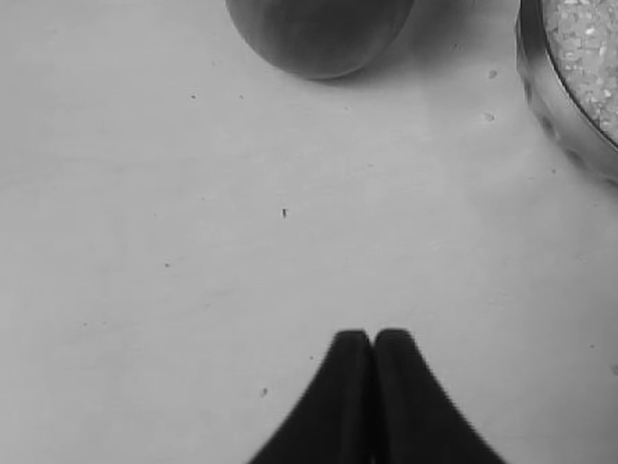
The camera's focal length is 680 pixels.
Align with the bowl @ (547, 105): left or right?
Right
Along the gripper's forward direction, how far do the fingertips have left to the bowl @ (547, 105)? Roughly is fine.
16 cm
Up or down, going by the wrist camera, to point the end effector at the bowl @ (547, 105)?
Up
